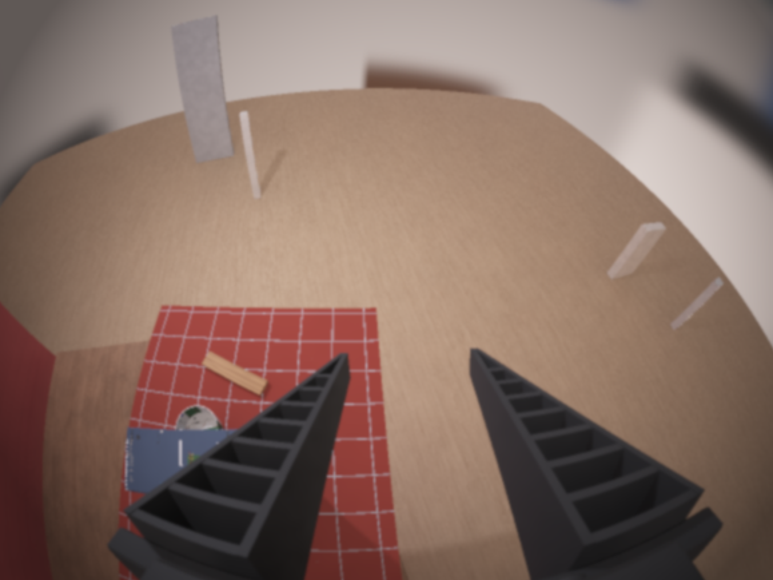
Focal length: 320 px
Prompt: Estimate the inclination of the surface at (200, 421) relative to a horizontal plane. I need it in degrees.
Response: 1°.

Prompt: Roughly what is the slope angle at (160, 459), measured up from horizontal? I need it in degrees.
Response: 0°.

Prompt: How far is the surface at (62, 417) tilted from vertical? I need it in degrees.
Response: 90°.

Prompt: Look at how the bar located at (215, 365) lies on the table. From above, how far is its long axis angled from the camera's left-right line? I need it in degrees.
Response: 19°.

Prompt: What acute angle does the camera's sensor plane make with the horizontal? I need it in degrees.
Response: 38°.

